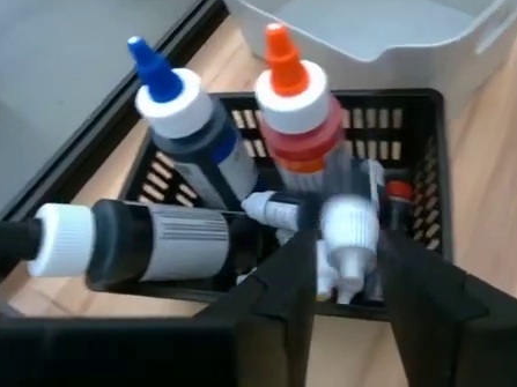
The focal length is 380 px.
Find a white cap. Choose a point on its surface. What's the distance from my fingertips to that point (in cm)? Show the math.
Where the fingertips would meet: at (350, 247), depth ~ 11.0 cm
White cap: at (69, 227), depth ~ 13.5 cm
Ahead = object depth - fingertip depth = 13.5 - 11.0 = 2.5 cm
Right of the fingertips ~ -9.9 cm
Down from the fingertips ~ -0.3 cm
Distance = sqrt(ahead**2 + right**2 + down**2) = sqrt(2.5**2 + (-9.9)**2 + (-0.3)**2) = 10.2 cm
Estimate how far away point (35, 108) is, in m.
1.641
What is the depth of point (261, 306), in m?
0.062
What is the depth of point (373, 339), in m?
0.181
